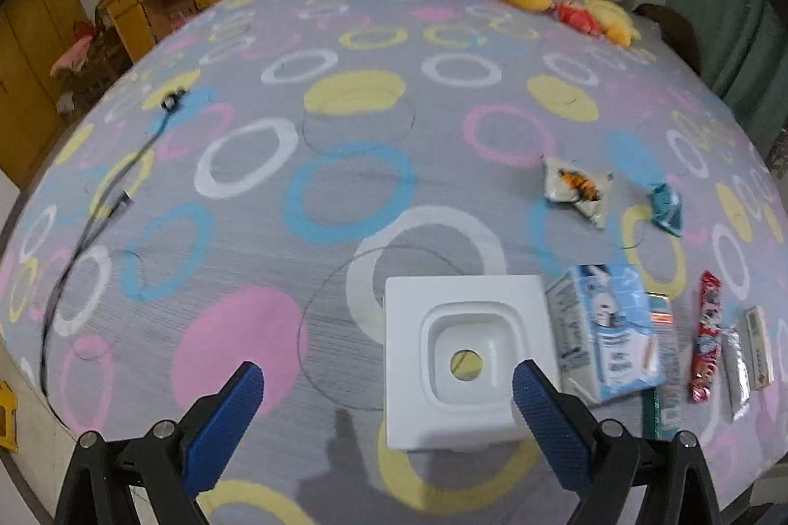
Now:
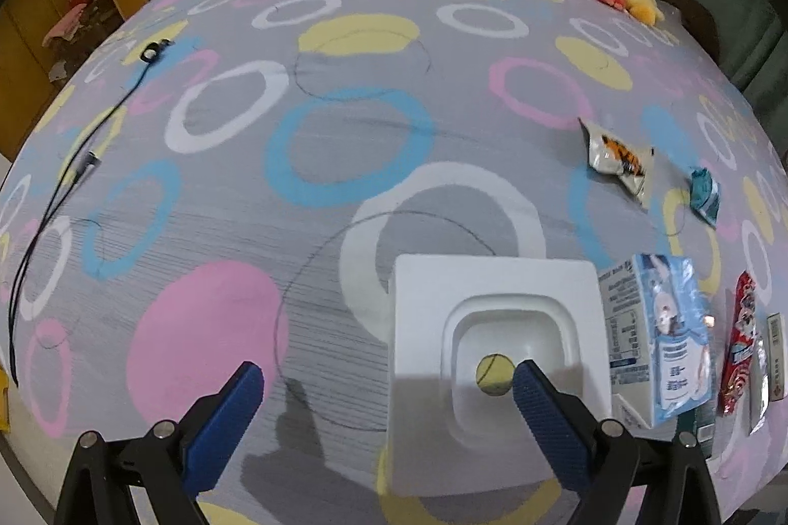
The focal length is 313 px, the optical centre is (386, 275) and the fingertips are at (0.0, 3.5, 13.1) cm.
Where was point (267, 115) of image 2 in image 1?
[282, 168]
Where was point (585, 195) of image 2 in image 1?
[544, 222]
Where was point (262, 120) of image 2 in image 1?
[279, 172]
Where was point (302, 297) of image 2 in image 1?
[318, 312]
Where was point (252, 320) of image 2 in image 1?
[279, 331]
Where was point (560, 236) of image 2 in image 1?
[520, 258]
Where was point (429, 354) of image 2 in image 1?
[411, 351]
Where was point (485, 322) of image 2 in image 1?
[455, 325]
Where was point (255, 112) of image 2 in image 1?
[272, 165]
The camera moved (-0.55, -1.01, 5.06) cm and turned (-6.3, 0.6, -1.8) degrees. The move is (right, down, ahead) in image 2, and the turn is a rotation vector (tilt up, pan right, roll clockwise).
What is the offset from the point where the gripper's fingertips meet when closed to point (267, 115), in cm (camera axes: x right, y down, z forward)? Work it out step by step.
In image 1: (282, 168)
Lens distortion: too large to triangulate
Depth by eye ≈ 19.0 cm
Right of the camera ≈ -8.5 cm
Down from the camera ≈ -11.4 cm
Offset = (right, down, depth) − fingertips = (-8.5, -11.4, 19.0) − (0.0, 3.5, 13.1) = (-8.5, -14.9, 5.9) cm
If I closed now, would that point be between the fingertips? no
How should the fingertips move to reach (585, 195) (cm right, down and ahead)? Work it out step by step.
In image 1: (544, 222)
Lens distortion: too large to triangulate
Depth by eye ≈ 16.9 cm
Right of the camera ≈ 13.0 cm
Down from the camera ≈ -5.2 cm
Offset = (right, down, depth) − fingertips = (13.0, -5.2, 16.9) − (0.0, 3.5, 13.1) = (13.0, -8.7, 3.8) cm
If I closed now, would that point be between the fingertips? no
